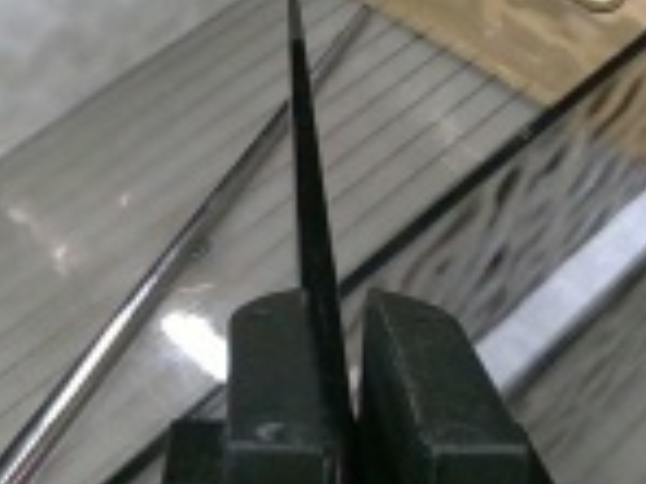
1. From where this photo was taken, how far away is the point at [451, 146]? Answer in inches. Round it.
Relative to the camera, the point at [451, 146] sits at a depth of 12 in.
2. Estimate how far the point at [41, 481] lies from the point at [639, 307] in the physical scene. Answer in inches. Round it.
Straight-line distance, the point at [639, 307] to the point at [41, 481]: 6 in.
3. Please verify whether the lens is less than 15 in from the point at [128, 263].
yes
